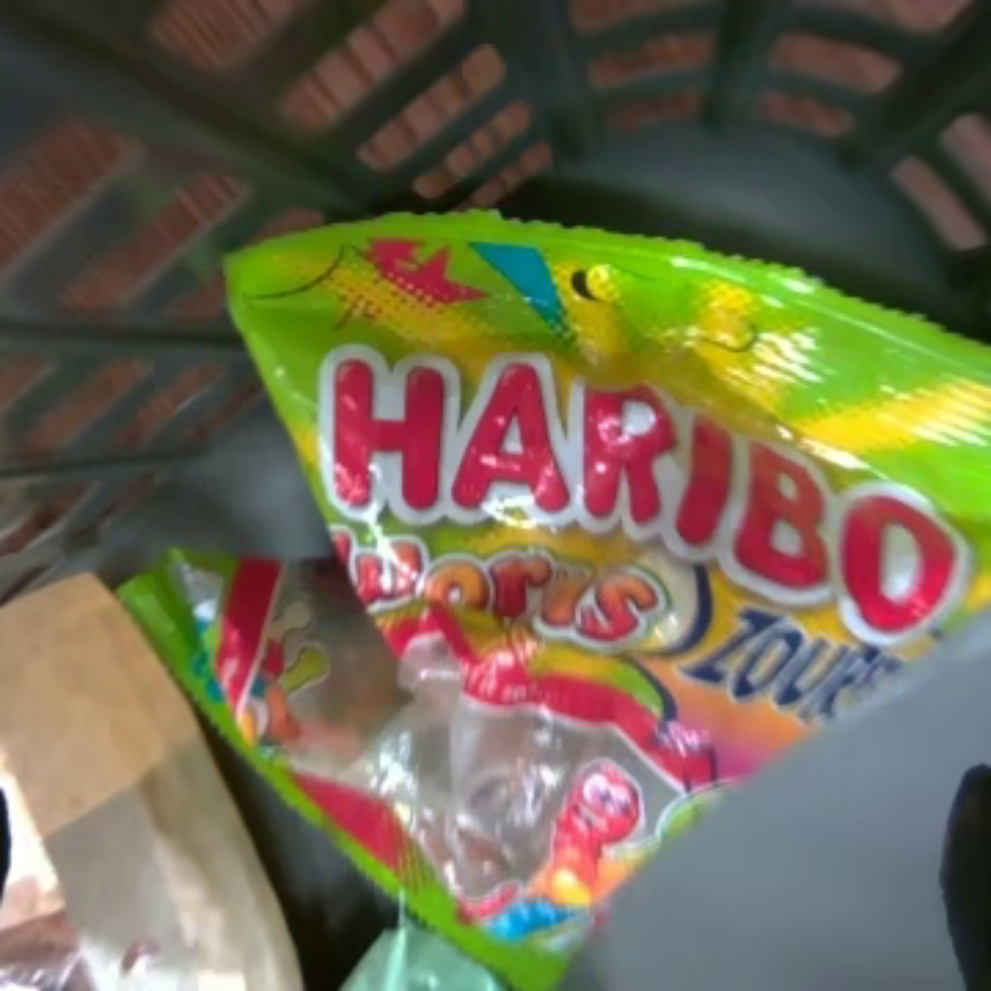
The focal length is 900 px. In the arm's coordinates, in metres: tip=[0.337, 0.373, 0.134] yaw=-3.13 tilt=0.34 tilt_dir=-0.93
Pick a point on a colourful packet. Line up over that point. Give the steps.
Colourful packet: at (686, 480)
Spot straight below the gripper: (523, 655)
Offset right in the picture ≈ 0.023 m
Offset up in the picture ≈ 0.030 m
Picture right, in the arm's axes = (cos(yaw), sin(yaw)) = (cos(-3.13), sin(-3.13)) = (-1.000, -0.012)
Picture up, in the arm's axes = (-sin(yaw), cos(yaw)) = (0.012, -1.000)
Move = offset right × picture right + offset up × picture up = 0.023 × (-1.000, -0.012) + 0.030 × (0.012, -1.000) = (-0.023, -0.030) m
New position = tip + move = (0.337, 0.373) + (-0.023, -0.030) = (0.314, 0.343) m
Length of the move = √((-0.023)² + (-0.030)²) = 0.038 m
Lined up before the move (within 0.02 m)? 0.038 ≥ 0.02, so no
